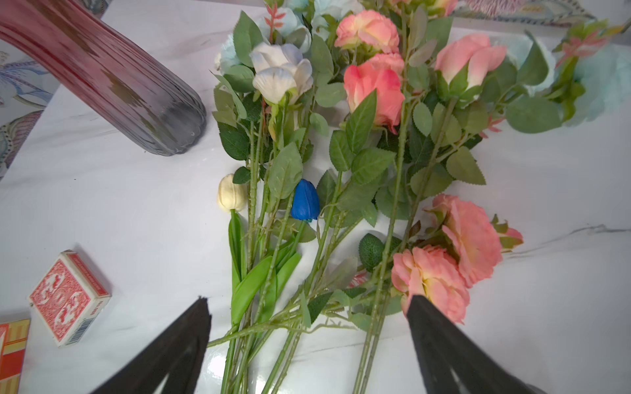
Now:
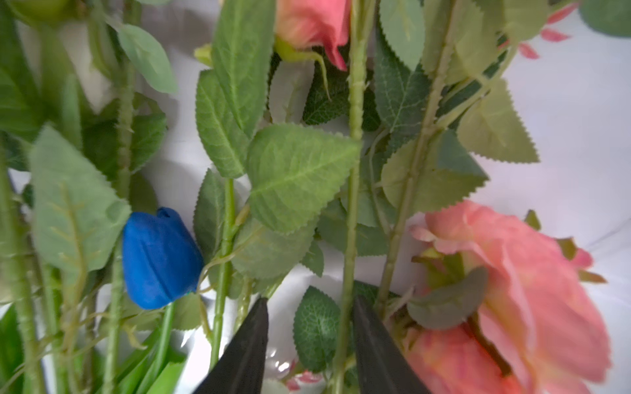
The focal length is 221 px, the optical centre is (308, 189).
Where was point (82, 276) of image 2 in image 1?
[278, 199]
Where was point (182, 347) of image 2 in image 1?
[300, 251]
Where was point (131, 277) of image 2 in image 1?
[296, 203]
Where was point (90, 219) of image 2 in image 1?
[290, 176]
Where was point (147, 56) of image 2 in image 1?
[320, 123]
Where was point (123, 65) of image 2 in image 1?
[308, 125]
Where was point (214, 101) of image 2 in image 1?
[343, 141]
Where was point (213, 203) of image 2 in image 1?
[326, 186]
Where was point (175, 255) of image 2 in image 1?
[314, 198]
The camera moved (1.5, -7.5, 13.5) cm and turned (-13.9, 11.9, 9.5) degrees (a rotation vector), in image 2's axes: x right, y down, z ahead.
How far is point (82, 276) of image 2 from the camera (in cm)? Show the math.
In image 1: (278, 199)
Lens distortion: small
Without the rotation = (278, 199) rotated by (13.9, -11.9, -9.5) degrees = (226, 153)
Shift in x = 226 - 82 = 144 px
Pixels from centre = 226 - 308 = -82 px
Depth = (focal length * move right - pixels from centre * move ahead) / shift = (221 * 1.5 - (-82) * 13.5) / 144 = (331.5 - (-1107)) / 144 = 1438.5 / 144 = 10.0 cm
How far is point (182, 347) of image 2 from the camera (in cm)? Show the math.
In image 1: (300, 251)
Lens distortion: small, but non-square pixels can throw off triangulation
Depth: about 12.6 cm
